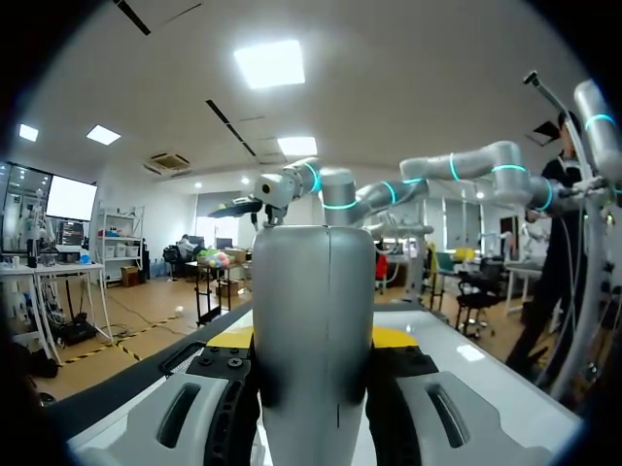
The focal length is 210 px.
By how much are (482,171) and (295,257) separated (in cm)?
70.3

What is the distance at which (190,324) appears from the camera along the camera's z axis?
1934 mm

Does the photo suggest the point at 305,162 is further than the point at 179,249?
No

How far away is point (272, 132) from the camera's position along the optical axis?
2.701 m

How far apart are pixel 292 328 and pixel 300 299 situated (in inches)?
0.48

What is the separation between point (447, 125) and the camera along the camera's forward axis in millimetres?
2051

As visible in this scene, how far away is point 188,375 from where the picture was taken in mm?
51

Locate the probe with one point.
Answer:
(313, 282)

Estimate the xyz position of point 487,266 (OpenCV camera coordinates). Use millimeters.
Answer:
(2271, 349, 2016)

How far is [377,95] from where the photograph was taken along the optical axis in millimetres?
1795

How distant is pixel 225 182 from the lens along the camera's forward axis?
452.4cm

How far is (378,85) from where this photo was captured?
1624mm

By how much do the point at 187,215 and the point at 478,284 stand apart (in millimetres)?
6547

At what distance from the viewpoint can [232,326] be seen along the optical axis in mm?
468

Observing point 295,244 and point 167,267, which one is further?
point 167,267

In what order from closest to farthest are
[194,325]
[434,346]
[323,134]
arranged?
1. [434,346]
2. [194,325]
3. [323,134]

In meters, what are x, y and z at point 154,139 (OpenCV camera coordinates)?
(-2.561, -1.599, 2.201)

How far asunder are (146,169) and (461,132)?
5.909 m
